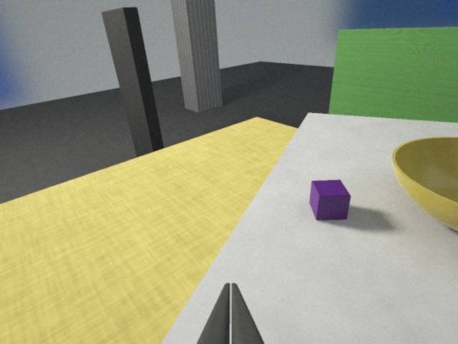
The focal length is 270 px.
[request] In the end effector's frame, what displacement reaches the block located at <329, 200>?
[reply] 10.0 cm to the right, then 2.6 cm up, then 13.6 cm forward
[request] Horizontal alignment with pixel <332, 230> requires moving which way, left or right?
[reply] right
[request] The distance from the gripper fingertips to pixel <358, 168> is what?
[reply] roughly 31.0 cm
[request] What planar nudge makes the fingers point straight at pixel <346, 198>?
[reply] 11.7 cm to the right, then 2.8 cm up
[request] Along the approach direction, how far is pixel <346, 198> past the fingertips?
[reply] roughly 13.5 cm
[request] How far must I push the gripper forward so the fingertips line up with pixel <332, 230>?
[reply] roughly 13.5 cm
